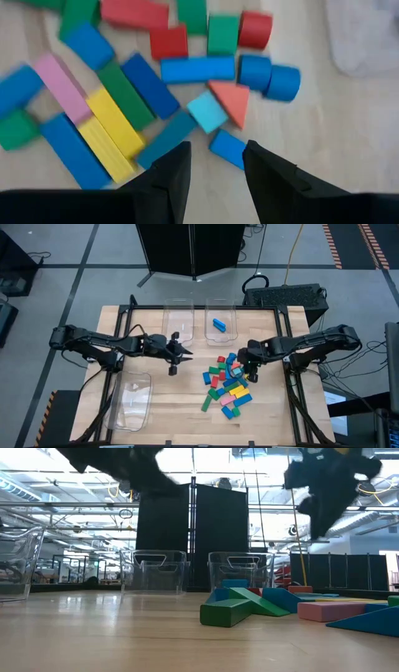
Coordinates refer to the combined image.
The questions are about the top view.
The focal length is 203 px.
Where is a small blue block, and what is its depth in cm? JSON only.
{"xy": [227, 149], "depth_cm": 20.9}
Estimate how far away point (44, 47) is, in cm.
22.0
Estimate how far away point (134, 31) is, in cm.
21.9
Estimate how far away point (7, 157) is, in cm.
22.3
